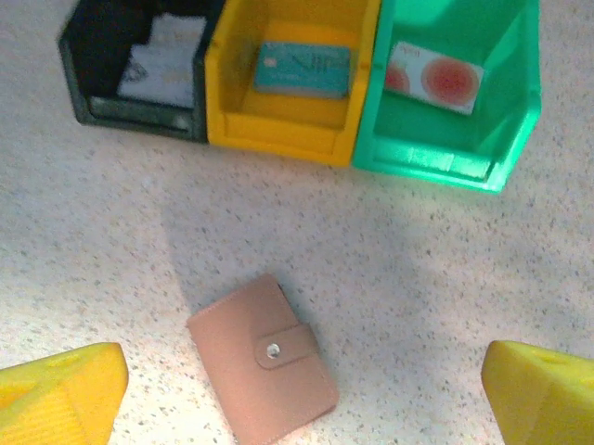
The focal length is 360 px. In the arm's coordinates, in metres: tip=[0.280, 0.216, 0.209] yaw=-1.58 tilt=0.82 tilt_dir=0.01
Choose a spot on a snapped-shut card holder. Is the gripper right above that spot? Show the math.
Snapped-shut card holder: pixel (273, 384)
Going straight down, the gripper lands at: (307, 362)
Error right in the picture ≈ -0.024 m
Error up in the picture ≈ -0.015 m
Picture right, in the arm's axes = (cos(yaw), sin(yaw)) = (cos(-1.58), sin(-1.58)) = (-0.009, -1.000)
Picture up, in the arm's axes = (-sin(yaw), cos(yaw)) = (1.000, -0.009)
Move = error right × picture right + error up × picture up = -0.024 × (-0.009, -1.000) + (-0.015) × (1.000, -0.009) = (-0.015, 0.024) m
New position = tip + move = (0.280, 0.216) + (-0.015, 0.024) = (0.265, 0.240) m
Length of the move = √((-0.015)² + 0.024²) = 0.028 m
Lined up (within 0.02 m)? 0.028 ≥ 0.02, so no
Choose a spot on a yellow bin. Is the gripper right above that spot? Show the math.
Yellow bin: pixel (308, 129)
Going straight down, the gripper lands at: (307, 362)
Error right in the picture ≈ 0.004 m
Error up in the picture ≈ 0.171 m
Picture right, in the arm's axes = (cos(yaw), sin(yaw)) = (cos(-1.58), sin(-1.58)) = (-0.009, -1.000)
Picture up, in the arm's axes = (-sin(yaw), cos(yaw)) = (1.000, -0.009)
Move = error right × picture right + error up × picture up = 0.004 × (-0.009, -1.000) + 0.171 × (1.000, -0.009) = (0.171, -0.006) m
New position = tip + move = (0.280, 0.216) + (0.171, -0.006) = (0.451, 0.210) m
Length of the move = √(0.171² + (-0.006)²) = 0.171 m
Lined up (within 0.02 m)? 0.171 ≥ 0.02, so no
